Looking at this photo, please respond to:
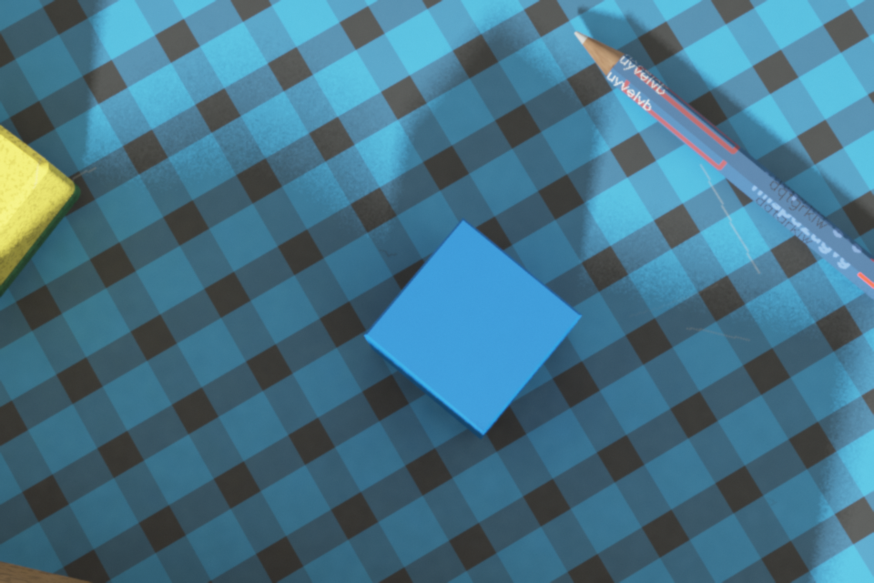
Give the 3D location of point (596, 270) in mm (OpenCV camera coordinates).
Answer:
(45, -6, 441)

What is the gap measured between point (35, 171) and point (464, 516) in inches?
5.87

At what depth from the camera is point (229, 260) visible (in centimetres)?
44.2

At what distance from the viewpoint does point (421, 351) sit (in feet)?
1.31

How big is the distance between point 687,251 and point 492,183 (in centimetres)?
5.9

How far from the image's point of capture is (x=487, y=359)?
39.8 cm

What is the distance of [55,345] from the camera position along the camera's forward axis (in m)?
0.44

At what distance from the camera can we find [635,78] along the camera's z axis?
0.44 m

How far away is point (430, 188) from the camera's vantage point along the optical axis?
1.458ft

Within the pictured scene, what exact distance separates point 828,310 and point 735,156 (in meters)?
0.05

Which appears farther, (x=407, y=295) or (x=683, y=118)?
(x=683, y=118)

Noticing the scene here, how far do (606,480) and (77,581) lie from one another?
14.8 centimetres

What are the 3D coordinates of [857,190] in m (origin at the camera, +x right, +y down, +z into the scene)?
(0.120, -0.029, 0.443)

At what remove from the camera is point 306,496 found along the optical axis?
0.43 meters

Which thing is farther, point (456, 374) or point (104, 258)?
point (104, 258)

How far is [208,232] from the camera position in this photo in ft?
1.46

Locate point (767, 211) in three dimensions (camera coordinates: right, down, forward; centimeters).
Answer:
(9.3, -2.2, 43.7)

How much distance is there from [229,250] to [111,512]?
8.1 centimetres

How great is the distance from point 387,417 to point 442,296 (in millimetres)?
52

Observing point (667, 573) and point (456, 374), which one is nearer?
point (456, 374)

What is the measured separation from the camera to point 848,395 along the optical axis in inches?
17.15
